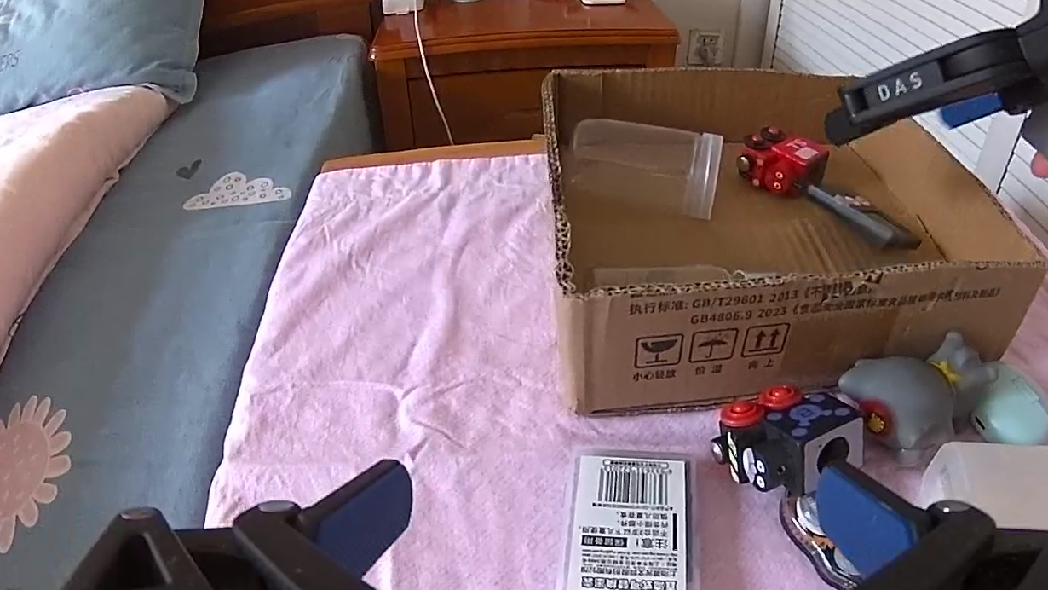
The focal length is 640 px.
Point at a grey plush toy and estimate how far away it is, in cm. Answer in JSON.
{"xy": [912, 396], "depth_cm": 26.0}
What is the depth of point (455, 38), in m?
0.87
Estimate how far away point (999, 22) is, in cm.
65.0
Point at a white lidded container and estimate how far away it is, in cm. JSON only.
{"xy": [1015, 482], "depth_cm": 22.2}
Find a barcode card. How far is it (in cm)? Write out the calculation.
Position in the image: (633, 546)
Edges: (567, 544), (692, 548)
Apparent size = √((692 - 567)² + (548 - 544)²) = 125 px
Actual size ≈ 4.9 cm
Depth = focal length · actual size / apparent size = 640 · 4.9 / 125 = 25.1 cm
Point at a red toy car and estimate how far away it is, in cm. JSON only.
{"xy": [780, 166], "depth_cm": 40.7}
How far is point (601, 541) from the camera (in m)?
0.24
